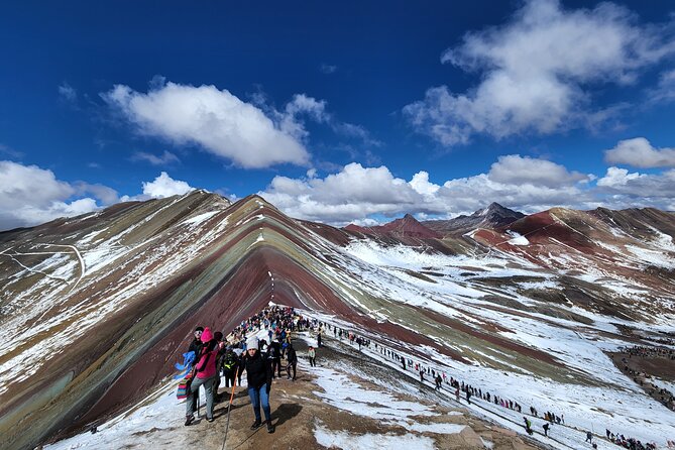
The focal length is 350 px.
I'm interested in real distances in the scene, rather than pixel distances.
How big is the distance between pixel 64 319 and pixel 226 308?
53.0 metres

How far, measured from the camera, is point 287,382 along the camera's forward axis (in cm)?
1567

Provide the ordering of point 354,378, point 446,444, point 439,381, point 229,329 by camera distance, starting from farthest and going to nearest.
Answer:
point 229,329 → point 439,381 → point 354,378 → point 446,444

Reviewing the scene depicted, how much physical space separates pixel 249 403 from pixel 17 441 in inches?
1406

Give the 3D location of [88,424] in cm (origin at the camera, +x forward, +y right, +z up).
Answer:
(2445, -1723, -1378)

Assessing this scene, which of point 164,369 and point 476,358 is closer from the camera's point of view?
point 164,369

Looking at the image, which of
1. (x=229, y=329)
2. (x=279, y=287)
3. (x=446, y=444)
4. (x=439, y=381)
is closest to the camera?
(x=446, y=444)

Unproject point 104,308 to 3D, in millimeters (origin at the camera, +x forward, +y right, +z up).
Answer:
(71000, -46797, -16713)

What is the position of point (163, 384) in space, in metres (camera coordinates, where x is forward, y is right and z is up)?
(24.33, -11.94, -11.00)

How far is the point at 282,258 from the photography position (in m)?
58.8

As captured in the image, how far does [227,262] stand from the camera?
208 ft

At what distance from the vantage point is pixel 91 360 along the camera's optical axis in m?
46.1

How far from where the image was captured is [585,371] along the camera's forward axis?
63219mm

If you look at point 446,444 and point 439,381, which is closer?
point 446,444

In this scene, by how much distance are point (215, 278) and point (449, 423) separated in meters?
50.5

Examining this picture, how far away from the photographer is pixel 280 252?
6266cm

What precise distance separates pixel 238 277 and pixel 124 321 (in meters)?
19.3

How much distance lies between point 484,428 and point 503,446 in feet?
5.18

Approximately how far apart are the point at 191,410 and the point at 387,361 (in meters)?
24.0

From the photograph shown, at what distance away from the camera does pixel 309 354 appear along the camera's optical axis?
71.9 feet

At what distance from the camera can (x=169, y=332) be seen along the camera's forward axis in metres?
43.8

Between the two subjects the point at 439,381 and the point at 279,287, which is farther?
the point at 279,287

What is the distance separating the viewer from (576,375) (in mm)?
58844
